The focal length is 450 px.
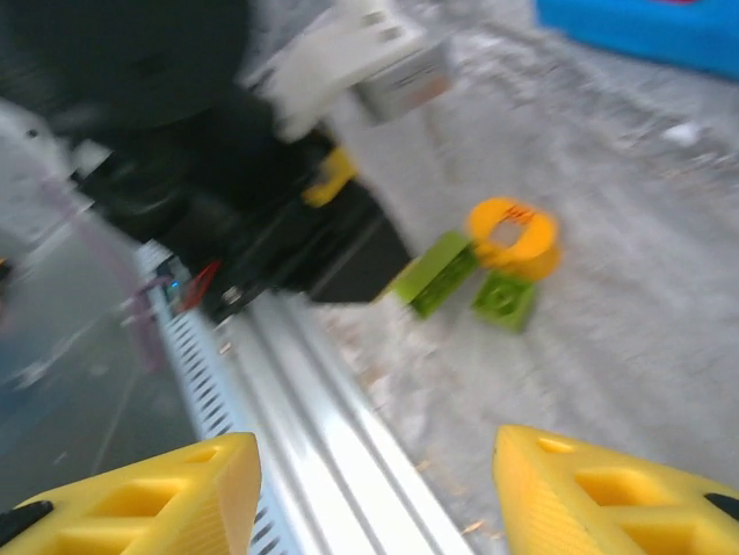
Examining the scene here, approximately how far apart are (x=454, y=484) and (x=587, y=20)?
36.3cm

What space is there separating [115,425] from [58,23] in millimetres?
421

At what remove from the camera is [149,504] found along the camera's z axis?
0.07 metres

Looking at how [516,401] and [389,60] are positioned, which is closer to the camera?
[389,60]

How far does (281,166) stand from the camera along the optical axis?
0.641ft

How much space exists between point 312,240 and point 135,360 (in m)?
0.35

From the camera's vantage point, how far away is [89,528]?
0.191 ft

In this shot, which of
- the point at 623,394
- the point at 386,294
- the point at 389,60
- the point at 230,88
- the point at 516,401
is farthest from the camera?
the point at 386,294

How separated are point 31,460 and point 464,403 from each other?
43.6 cm

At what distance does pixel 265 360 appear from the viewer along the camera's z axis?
379 mm

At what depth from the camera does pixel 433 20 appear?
1.698ft

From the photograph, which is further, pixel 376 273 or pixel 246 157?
pixel 376 273

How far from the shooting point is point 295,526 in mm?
299

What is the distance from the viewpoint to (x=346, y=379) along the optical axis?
337 millimetres

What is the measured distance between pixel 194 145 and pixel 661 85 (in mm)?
351

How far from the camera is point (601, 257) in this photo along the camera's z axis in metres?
0.30

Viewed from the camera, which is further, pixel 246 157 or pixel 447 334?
pixel 447 334

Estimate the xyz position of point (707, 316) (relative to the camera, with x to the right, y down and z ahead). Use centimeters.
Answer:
(19.3, 2.2, 25.6)

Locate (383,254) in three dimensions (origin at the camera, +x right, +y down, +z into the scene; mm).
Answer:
(6, -10, 211)

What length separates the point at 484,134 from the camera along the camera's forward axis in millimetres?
398

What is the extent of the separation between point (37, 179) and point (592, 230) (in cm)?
70.6

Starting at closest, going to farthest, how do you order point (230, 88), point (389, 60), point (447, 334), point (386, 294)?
point (230, 88) → point (389, 60) → point (447, 334) → point (386, 294)

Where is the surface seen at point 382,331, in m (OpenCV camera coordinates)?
(0.010, 0.041, 0.344)
